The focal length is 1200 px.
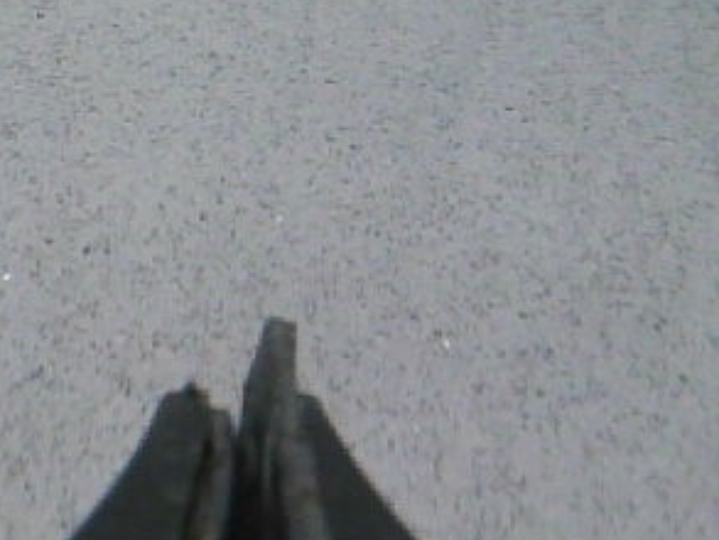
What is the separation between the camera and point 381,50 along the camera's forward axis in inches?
20.34

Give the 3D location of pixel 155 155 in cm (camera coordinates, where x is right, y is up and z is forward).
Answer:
(-7.7, 4.3, 44.8)

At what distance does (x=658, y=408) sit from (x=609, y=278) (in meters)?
0.057

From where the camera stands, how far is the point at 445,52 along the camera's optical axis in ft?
1.709

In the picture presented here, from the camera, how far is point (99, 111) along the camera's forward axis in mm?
463

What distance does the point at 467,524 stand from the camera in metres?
0.349

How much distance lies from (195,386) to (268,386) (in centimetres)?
23.0

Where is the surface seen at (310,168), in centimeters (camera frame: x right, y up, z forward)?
(-1.9, 3.9, 45.4)

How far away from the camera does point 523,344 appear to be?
40.3cm

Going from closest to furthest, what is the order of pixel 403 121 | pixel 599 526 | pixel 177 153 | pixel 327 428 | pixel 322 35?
pixel 327 428, pixel 599 526, pixel 177 153, pixel 403 121, pixel 322 35

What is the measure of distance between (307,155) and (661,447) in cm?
16.7

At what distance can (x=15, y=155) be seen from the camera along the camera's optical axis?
1.437 ft

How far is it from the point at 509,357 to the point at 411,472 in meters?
0.059

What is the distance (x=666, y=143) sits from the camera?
493 millimetres

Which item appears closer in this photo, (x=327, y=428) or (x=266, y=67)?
(x=327, y=428)

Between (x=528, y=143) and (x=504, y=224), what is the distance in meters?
0.052

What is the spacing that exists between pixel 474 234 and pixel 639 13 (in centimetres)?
18.3

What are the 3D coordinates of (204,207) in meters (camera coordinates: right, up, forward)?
(-0.056, 0.023, 0.431)

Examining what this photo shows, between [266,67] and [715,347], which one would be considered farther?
[266,67]

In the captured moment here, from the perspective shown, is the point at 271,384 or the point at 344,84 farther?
the point at 344,84

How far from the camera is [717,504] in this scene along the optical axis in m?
0.366

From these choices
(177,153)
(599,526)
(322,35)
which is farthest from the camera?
(322,35)

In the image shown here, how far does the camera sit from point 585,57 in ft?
1.745
